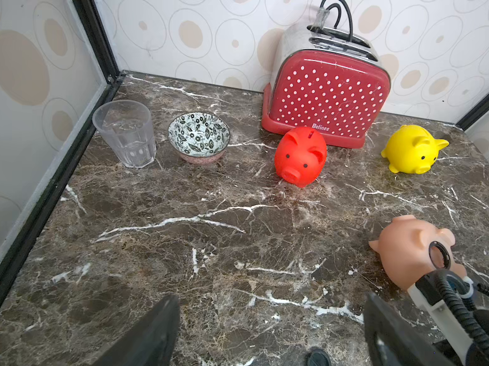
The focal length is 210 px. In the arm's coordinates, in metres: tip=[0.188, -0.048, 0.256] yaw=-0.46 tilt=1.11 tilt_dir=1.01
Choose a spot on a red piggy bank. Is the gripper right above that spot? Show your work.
Red piggy bank: pixel (299, 160)
Spot straight below the gripper: (234, 338)
Offset right in the picture ≈ 0.089 m
Offset up in the picture ≈ 0.255 m
Picture right, in the arm's axes = (cos(yaw), sin(yaw)) = (cos(-0.46), sin(-0.46)) = (0.896, -0.444)
Picture up, in the arm's axes = (-sin(yaw), cos(yaw)) = (0.444, 0.896)
Move = offset right × picture right + offset up × picture up = 0.089 × (0.896, -0.444) + 0.255 × (0.444, 0.896) = (0.193, 0.189) m
Goal = tip + move = (0.188, -0.048) + (0.193, 0.189) = (0.381, 0.141) m
Length of the move = √(0.193² + 0.189²) = 0.270 m
Lined up (within 0.02 m)? 0.270 ≥ 0.02, so no
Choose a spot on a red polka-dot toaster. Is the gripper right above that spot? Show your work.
Red polka-dot toaster: pixel (326, 90)
Spot straight below the gripper: (234, 338)
Offset right in the picture ≈ 0.145 m
Offset up in the picture ≈ 0.401 m
Picture right, in the arm's axes = (cos(yaw), sin(yaw)) = (cos(-0.46), sin(-0.46)) = (0.896, -0.444)
Picture up, in the arm's axes = (-sin(yaw), cos(yaw)) = (0.444, 0.896)
Move = offset right × picture right + offset up × picture up = 0.145 × (0.896, -0.444) + 0.401 × (0.444, 0.896) = (0.308, 0.295) m
Goal = tip + move = (0.188, -0.048) + (0.308, 0.295) = (0.496, 0.247) m
Length of the move = √(0.308² + 0.295²) = 0.426 m
Lined up (within 0.02 m)? 0.426 ≥ 0.02, so no
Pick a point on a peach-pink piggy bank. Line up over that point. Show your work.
Peach-pink piggy bank: pixel (412, 246)
Spot straight below the gripper: (234, 338)
Offset right in the picture ≈ 0.257 m
Offset up in the picture ≈ 0.108 m
Picture right, in the arm's axes = (cos(yaw), sin(yaw)) = (cos(-0.46), sin(-0.46)) = (0.896, -0.444)
Picture up, in the arm's axes = (-sin(yaw), cos(yaw)) = (0.444, 0.896)
Move = offset right × picture right + offset up × picture up = 0.257 × (0.896, -0.444) + 0.108 × (0.444, 0.896) = (0.278, -0.017) m
Goal = tip + move = (0.188, -0.048) + (0.278, -0.017) = (0.466, -0.065) m
Length of the move = √(0.278² + (-0.017)²) = 0.279 m
Lined up before the move (within 0.02 m)? 0.279 ≥ 0.02, so no
